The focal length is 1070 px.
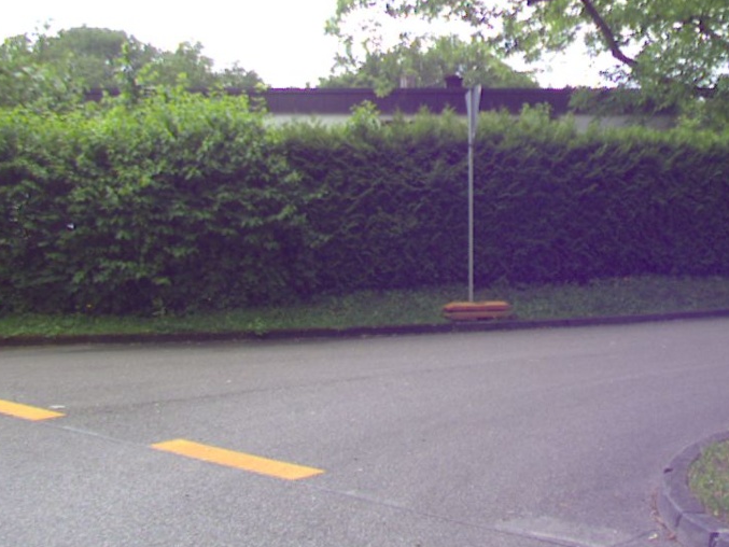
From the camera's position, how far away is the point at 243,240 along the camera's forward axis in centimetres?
1383

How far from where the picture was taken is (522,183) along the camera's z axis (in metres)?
15.1

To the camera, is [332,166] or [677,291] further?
[677,291]

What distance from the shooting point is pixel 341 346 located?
40.7 ft

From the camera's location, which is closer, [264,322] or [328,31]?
[264,322]

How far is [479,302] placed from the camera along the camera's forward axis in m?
14.1

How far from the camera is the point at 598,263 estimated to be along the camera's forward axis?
1581cm

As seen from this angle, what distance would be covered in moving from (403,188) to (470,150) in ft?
3.89

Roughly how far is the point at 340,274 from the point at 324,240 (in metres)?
0.71

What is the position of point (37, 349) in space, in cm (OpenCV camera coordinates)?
(-379, 84, 1325)

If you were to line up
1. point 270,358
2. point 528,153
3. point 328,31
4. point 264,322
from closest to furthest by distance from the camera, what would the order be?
point 270,358
point 264,322
point 528,153
point 328,31

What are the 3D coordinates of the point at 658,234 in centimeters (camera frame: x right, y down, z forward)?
(450, -57, 1602)

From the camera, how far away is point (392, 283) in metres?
14.9

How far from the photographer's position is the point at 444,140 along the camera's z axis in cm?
1491

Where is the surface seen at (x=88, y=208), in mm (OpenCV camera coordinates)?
(-3376, -801, 13798)

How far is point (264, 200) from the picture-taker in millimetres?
13882

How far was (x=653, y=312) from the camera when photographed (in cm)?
1470

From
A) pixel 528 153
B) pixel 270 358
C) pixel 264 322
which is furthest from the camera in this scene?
pixel 528 153

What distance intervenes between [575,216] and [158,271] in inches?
233

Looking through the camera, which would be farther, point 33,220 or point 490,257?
point 490,257

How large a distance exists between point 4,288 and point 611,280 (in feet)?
27.5

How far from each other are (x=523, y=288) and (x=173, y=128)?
530cm

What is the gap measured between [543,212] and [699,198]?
2.69 metres
